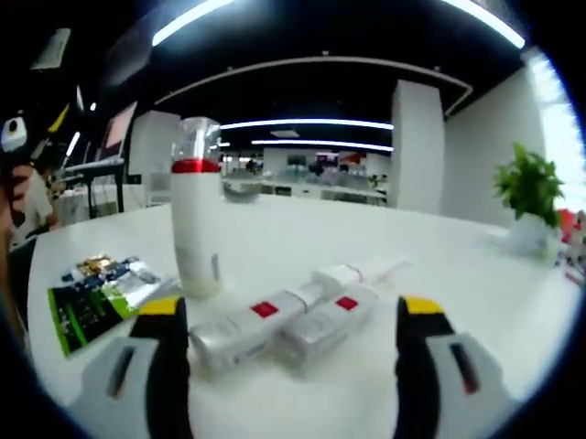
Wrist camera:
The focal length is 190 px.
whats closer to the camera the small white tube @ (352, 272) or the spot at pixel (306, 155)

The small white tube @ (352, 272) is nearer the lens.

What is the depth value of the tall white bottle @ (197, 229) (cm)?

I'd estimate 14.6 centimetres.

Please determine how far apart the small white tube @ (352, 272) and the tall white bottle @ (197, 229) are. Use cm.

About 15.1 centimetres.

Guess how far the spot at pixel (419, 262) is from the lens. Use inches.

The depth is 11.3 inches.

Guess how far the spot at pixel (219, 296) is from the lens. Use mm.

It's about 172 millimetres away.

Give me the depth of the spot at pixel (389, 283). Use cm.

The depth is 21.5 centimetres.

